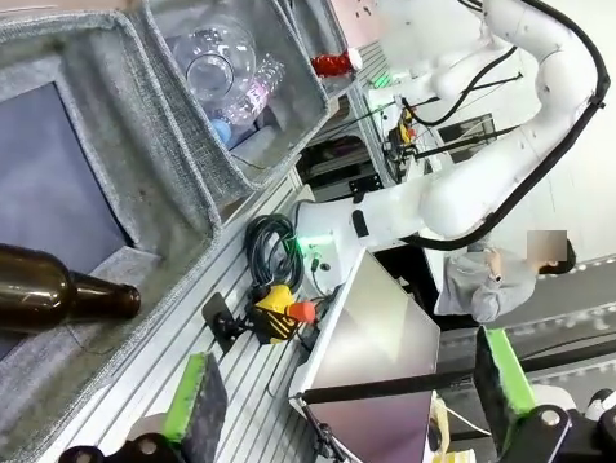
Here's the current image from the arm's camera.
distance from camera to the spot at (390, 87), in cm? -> 197.7
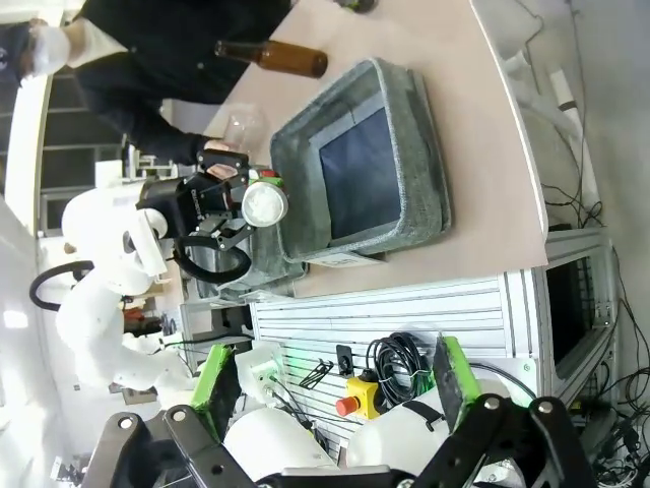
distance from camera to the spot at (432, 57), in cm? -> 41.1
